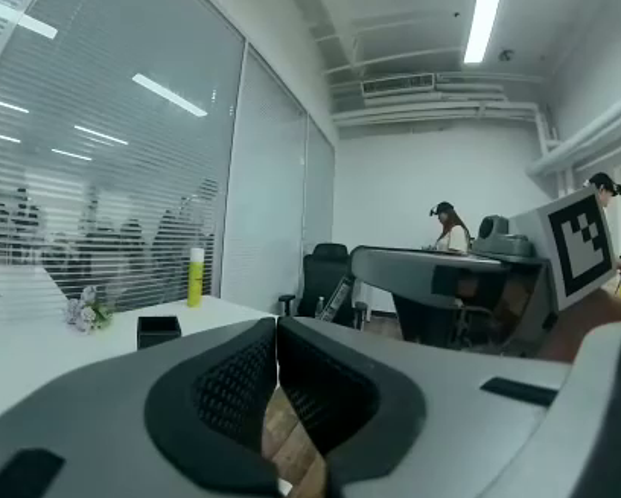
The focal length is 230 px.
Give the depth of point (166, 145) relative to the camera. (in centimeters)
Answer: 74.6 cm
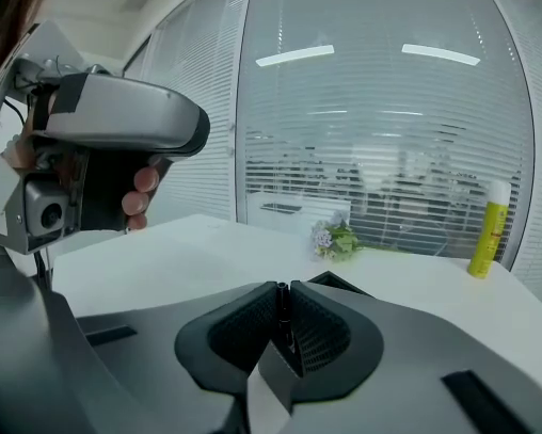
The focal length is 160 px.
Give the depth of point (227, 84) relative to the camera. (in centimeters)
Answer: 53.3 cm
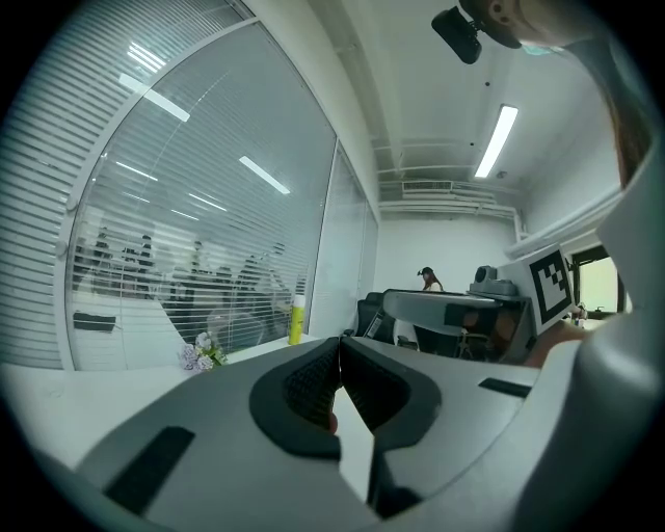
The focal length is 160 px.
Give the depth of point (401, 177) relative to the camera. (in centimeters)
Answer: 277.7 cm
